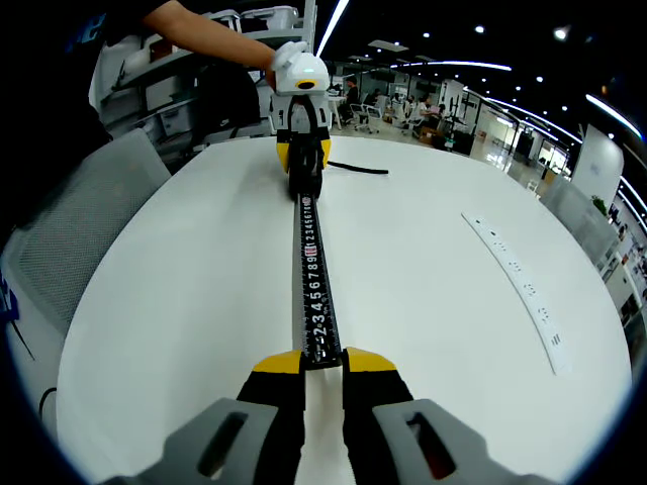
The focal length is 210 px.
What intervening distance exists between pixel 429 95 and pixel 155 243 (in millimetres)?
6630

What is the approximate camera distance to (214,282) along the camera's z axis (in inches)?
7.31

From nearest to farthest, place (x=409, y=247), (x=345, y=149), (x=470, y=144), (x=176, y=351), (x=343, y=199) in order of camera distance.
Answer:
(x=176, y=351)
(x=409, y=247)
(x=343, y=199)
(x=345, y=149)
(x=470, y=144)

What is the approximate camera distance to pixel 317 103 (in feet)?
0.880

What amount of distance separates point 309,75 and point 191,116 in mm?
1370

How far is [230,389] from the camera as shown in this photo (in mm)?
118

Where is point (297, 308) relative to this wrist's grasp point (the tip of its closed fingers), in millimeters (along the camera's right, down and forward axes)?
(-29, -12, 48)

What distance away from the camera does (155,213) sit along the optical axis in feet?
0.880

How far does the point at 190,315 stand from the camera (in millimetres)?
156

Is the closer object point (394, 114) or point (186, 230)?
point (186, 230)

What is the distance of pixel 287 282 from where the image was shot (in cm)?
19.4

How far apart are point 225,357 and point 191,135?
4.444 feet

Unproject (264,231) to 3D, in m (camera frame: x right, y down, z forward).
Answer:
(-0.074, -0.021, 0.245)

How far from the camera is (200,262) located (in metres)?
0.203

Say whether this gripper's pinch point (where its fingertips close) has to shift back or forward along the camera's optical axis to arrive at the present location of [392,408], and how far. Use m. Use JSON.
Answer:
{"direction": "back", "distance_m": 0.073}

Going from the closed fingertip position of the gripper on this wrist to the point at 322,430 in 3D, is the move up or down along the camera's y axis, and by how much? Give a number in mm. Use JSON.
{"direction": "down", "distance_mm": 57}

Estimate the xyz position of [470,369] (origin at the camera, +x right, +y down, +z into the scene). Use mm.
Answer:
(123, 103, 131)

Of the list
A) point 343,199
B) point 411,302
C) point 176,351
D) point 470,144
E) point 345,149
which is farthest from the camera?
point 470,144

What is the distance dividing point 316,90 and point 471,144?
5197mm

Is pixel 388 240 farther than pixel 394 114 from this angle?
No

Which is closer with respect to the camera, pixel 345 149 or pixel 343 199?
pixel 343 199

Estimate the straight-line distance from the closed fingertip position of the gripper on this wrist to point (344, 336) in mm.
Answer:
34

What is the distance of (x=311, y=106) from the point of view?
0.262m

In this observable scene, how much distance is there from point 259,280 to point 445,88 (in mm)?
6405

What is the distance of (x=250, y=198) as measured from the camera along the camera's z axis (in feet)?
0.979

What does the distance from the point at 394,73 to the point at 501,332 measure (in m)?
6.429

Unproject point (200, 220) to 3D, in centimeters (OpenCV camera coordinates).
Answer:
(-17.4, -4.0, 25.6)
